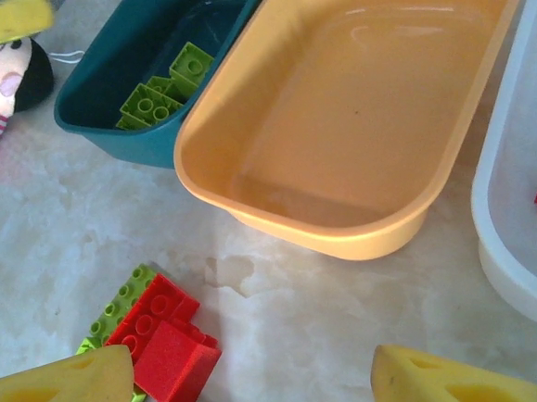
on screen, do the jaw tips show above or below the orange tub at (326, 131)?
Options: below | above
below
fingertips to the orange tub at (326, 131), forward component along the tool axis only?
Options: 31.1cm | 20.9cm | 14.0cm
20.9cm
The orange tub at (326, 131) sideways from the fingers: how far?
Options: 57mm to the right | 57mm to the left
57mm to the right
